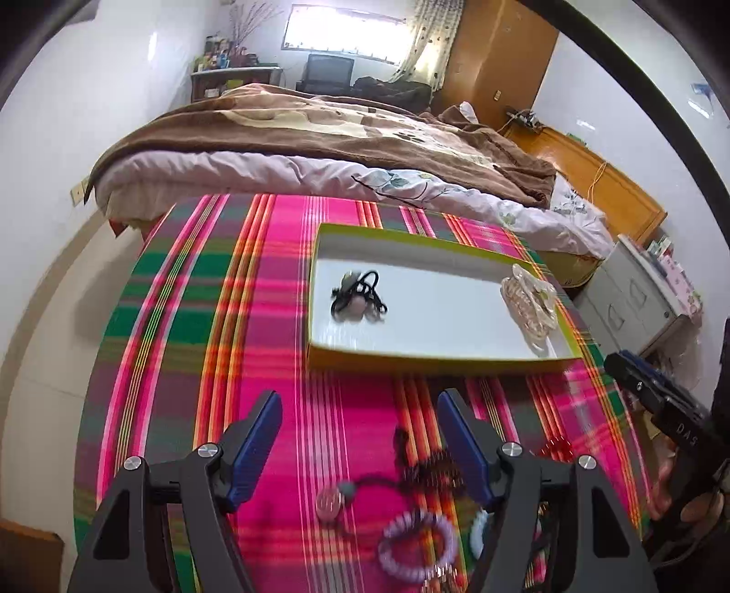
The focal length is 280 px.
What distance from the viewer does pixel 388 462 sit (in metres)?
0.168

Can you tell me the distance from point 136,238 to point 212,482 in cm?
137.0

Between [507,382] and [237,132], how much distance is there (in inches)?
33.25

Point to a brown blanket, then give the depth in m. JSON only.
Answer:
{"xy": [320, 137], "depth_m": 0.701}

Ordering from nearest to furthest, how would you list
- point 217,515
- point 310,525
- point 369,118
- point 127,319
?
point 217,515 → point 310,525 → point 127,319 → point 369,118

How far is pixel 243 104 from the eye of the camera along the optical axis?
0.748 m

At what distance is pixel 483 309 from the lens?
0.285m

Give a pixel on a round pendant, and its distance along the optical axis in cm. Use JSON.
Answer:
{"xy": [330, 504], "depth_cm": 13.4}

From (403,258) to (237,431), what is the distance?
0.853ft

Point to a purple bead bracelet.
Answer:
(418, 545)

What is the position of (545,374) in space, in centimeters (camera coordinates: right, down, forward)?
(19.5, 5.9, 24.8)

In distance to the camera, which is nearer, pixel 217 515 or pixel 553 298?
pixel 217 515

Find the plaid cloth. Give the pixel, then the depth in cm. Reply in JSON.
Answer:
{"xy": [192, 347], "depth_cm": 18.7}

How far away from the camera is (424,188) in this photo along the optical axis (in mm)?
620

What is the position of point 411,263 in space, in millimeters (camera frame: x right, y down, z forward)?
(55, -62, 305)

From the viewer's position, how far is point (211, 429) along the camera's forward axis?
0.154 m

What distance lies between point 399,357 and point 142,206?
70.3cm

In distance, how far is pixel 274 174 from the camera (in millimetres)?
545

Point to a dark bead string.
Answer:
[429,468]

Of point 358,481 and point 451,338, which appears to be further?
point 451,338

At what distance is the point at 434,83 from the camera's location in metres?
1.863

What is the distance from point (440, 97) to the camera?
1904 mm
